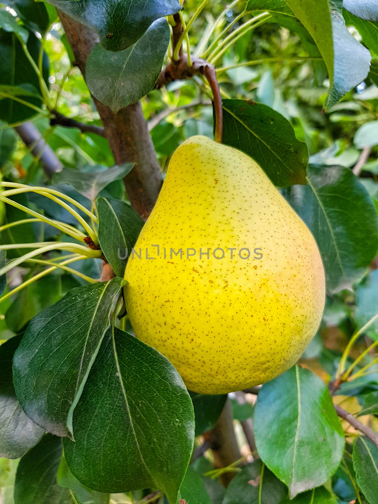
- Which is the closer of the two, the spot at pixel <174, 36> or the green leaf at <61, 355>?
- The green leaf at <61, 355>.
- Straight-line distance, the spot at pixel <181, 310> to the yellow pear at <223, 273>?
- 21 millimetres.
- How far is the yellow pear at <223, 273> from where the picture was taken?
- 184 millimetres.
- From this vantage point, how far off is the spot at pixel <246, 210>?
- 199 millimetres.
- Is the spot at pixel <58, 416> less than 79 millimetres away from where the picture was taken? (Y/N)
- N.
